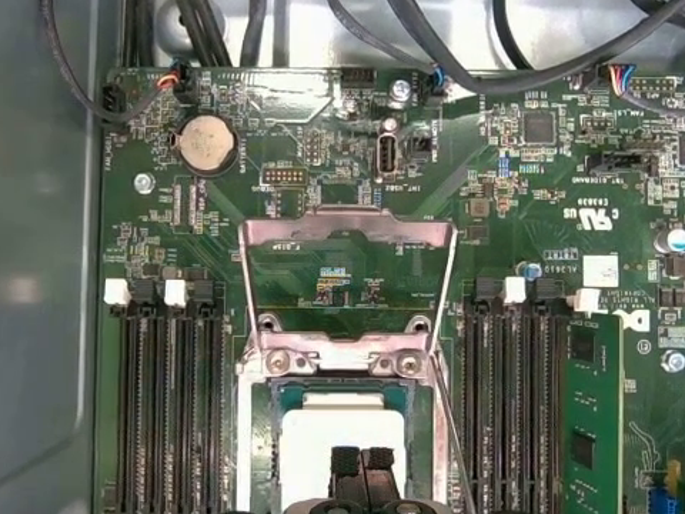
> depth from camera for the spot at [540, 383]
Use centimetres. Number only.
20.4
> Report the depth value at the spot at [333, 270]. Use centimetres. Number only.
20.8
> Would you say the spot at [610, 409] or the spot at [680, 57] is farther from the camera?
spot at [680, 57]
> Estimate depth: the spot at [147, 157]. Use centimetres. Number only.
20.8
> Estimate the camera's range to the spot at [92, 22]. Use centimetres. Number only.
20.1
